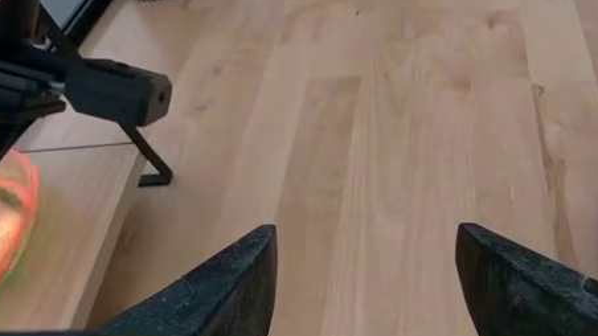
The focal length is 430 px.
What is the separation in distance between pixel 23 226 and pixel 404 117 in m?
0.28

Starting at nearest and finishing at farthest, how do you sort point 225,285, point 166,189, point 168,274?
point 225,285
point 168,274
point 166,189

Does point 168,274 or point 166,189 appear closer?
point 168,274

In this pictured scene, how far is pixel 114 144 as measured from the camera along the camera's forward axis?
1.093 ft

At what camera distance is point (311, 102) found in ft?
1.23

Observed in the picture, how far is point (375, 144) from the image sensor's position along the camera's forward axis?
0.33 m

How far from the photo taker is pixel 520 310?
2.91 inches

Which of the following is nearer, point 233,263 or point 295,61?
point 233,263

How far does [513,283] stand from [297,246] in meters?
0.22

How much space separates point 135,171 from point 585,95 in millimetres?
338

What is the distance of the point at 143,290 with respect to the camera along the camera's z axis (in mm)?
305

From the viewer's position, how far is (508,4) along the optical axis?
0.39m

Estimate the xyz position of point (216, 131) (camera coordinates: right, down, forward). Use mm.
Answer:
(-72, -32, 382)

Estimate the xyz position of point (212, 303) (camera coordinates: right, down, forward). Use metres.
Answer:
(-0.013, 0.021, 0.067)

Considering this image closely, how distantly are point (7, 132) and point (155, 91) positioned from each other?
0.08 meters

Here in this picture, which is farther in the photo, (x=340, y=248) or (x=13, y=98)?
(x=340, y=248)

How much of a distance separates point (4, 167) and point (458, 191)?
1.081ft

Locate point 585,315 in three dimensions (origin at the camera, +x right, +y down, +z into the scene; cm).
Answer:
(4.1, 2.1, 5.8)

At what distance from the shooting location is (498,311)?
8.2cm

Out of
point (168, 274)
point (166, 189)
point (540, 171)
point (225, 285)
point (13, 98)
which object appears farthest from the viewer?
point (166, 189)

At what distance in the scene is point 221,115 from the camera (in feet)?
1.29

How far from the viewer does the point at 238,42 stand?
45.2 cm

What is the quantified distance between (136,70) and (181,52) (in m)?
0.29
